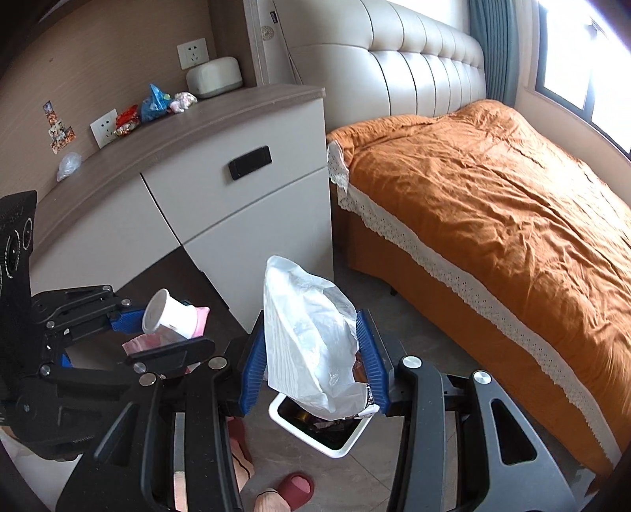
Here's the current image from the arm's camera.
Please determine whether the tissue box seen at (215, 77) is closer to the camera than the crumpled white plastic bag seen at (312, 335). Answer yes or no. No
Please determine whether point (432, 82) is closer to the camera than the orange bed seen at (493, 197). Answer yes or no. No
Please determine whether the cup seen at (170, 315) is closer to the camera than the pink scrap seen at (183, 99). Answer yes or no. Yes
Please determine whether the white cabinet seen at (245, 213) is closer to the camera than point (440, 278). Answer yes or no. Yes
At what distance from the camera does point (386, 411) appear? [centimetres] 6.5 centimetres
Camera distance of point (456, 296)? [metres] 0.556 metres
